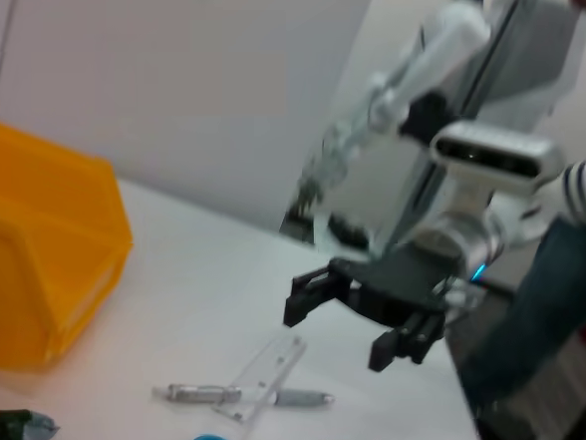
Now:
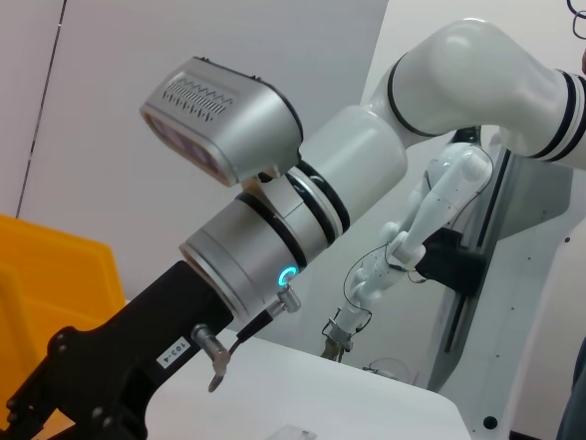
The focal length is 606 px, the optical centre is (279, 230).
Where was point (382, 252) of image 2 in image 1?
[366, 109]
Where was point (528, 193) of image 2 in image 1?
[522, 57]
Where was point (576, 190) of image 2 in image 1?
[570, 59]
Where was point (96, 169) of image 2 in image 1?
[80, 32]
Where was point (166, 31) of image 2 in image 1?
out of view
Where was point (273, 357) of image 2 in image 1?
[262, 251]
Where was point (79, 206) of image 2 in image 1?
[61, 72]
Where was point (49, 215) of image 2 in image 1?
[29, 78]
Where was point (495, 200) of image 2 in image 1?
[487, 61]
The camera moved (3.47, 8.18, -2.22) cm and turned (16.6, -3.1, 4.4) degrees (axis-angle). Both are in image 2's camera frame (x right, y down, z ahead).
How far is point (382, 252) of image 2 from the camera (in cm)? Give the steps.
In image 1: (366, 109)
Lens distortion: small
With the camera's turn undone = (366, 109) rotated by (-16.6, 3.1, -4.4) degrees = (395, 278)
Disparity in y = 278 - 252 = 26 px
Pixels from centre = 278 - 230 = 48 px
Depth = (focal length * move down - pixels from centre * move ahead) / disparity = (606 * 8.18 - 48 * (-2.22)) / 26 = (4957.08 - (-106.56)) / 26 = 5063.64 / 26 = 194.8 cm
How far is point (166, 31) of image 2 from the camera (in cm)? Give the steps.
In image 1: out of view, so can't triangulate
Estimated depth: about 78.3 cm
